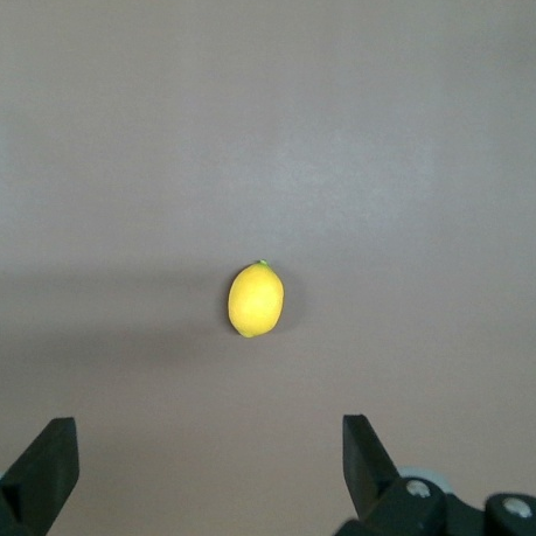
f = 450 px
(1) fingertips to the lemon @ column 255, row 297, forward component along the gripper's pointing direction only?
A. 18.7 cm
B. 35.0 cm
Solution: B.
(2) Work out how far left or right the lemon @ column 255, row 297 is from the claw.
A. right by 3.0 cm
B. left by 3.0 cm
Solution: A.
